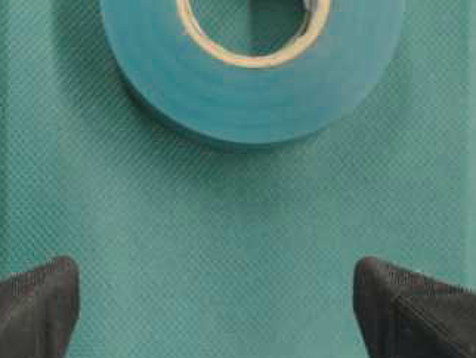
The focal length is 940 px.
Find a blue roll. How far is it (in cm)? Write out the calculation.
Pixel: (231, 99)
Opposite edges: (104, 20), (401, 20)
Apparent size = 401 − 104 = 297 px
Real size ≈ 7.0 cm
Depth = focal length × real size / apparent size = 940 × 7.0 / 297 = 22.2 cm
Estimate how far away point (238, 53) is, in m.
0.238
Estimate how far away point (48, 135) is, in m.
0.234
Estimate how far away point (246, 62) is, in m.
0.220
